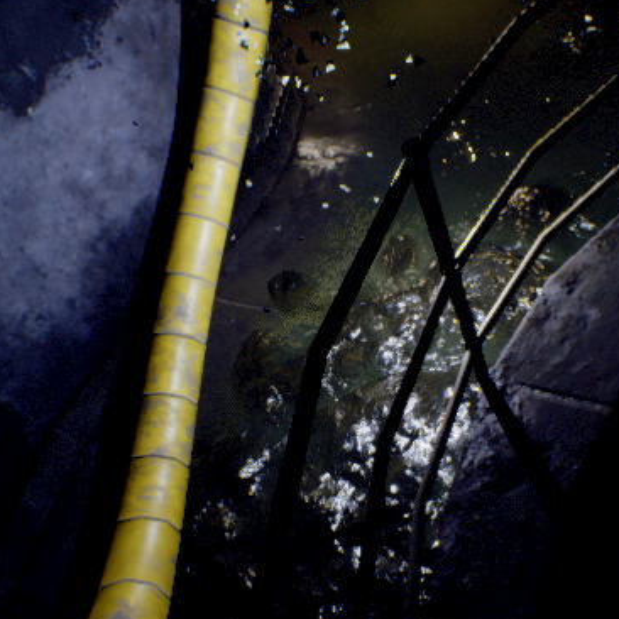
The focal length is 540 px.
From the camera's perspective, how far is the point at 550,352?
2.39 m

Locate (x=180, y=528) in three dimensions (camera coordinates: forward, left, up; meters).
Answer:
(3.31, 0.80, -1.38)

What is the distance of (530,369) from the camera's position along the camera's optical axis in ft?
7.79

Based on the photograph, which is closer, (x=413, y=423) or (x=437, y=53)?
(x=413, y=423)

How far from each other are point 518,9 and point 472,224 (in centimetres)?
375

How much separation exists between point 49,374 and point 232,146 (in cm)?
215

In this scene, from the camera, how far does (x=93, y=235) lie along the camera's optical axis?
4191 mm

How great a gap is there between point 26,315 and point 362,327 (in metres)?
2.32

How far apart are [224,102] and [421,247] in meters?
1.84

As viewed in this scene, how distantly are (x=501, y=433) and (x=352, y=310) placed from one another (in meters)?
2.07

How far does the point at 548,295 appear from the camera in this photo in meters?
2.60

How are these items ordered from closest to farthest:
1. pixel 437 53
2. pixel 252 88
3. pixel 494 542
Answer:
pixel 494 542 → pixel 252 88 → pixel 437 53

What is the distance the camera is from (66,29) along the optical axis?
384 cm

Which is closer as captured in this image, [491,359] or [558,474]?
[558,474]

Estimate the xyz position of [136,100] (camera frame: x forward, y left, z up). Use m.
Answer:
(4.28, 1.24, 1.49)

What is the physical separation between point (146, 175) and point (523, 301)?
2979 millimetres

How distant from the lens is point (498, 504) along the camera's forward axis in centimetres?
204

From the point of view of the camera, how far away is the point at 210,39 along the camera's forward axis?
13.8ft

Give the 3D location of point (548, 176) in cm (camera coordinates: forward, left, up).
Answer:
(458, -203, 109)

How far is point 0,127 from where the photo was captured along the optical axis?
3639mm

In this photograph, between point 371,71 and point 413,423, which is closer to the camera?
point 413,423

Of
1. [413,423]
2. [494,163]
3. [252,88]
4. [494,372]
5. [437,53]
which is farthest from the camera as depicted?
[437,53]

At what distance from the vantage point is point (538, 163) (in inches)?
187
